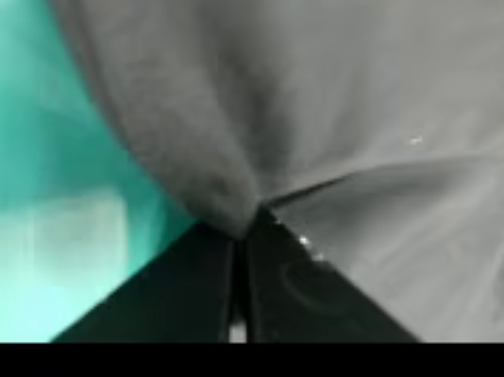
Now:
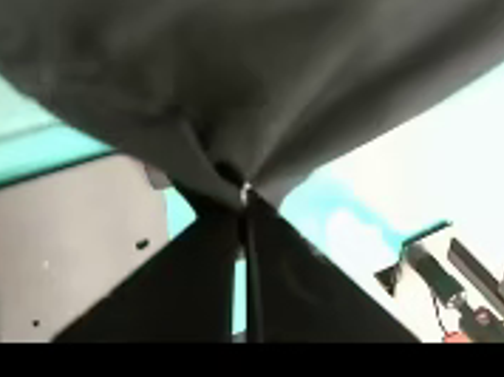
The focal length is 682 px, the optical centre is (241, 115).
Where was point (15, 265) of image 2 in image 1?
out of view
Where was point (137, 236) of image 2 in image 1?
out of view
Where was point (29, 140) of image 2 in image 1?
out of view
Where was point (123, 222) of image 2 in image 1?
out of view
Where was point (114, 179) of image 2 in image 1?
out of view
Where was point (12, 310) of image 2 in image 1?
out of view
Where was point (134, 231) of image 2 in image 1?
out of view
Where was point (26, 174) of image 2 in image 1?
out of view
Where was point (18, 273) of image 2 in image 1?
out of view
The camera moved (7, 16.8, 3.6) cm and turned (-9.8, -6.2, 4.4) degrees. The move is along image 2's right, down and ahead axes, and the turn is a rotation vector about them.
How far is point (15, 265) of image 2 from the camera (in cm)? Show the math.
Match in image 1: out of view, so can't triangulate
Depth ~ 30.1 cm
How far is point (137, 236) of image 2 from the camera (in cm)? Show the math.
Match in image 1: out of view, so can't triangulate
Depth ~ 32.5 cm
